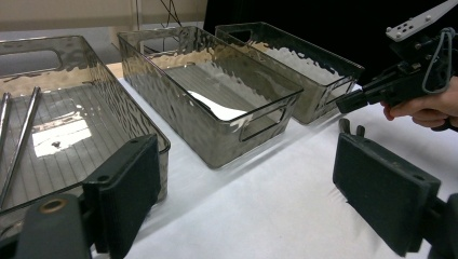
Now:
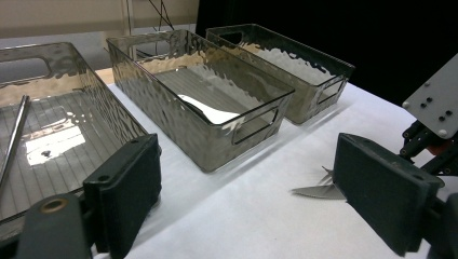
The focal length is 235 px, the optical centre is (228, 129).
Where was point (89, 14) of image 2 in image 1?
[98, 9]
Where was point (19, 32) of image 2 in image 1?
[30, 26]
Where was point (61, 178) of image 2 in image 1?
[70, 169]
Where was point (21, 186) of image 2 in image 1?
[31, 175]
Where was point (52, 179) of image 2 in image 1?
[61, 170]
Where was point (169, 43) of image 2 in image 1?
[177, 40]
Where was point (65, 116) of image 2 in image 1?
[74, 108]
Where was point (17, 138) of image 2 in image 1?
[28, 129]
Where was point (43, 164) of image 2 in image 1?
[53, 155]
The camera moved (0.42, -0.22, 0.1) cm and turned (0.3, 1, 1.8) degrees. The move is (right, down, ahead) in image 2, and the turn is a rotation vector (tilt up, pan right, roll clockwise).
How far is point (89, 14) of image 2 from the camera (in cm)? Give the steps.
In image 1: (98, 9)
Lens distortion: small
With the camera's turn undone = (98, 9) rotated by (-0.3, -1, -1.8) degrees = (89, 14)
Parallax in x = 89 - 89 = 0 px, too small to triangulate
Depth by eye ≈ 126.5 cm
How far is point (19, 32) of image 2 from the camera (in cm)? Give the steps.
In image 1: (30, 26)
Lens distortion: small
With the camera's turn undone = (30, 26) rotated by (-0.3, -1, -1.8) degrees = (20, 32)
Parallax in x = 20 - 19 = 1 px, too small to triangulate
Depth by eye ≈ 114.8 cm
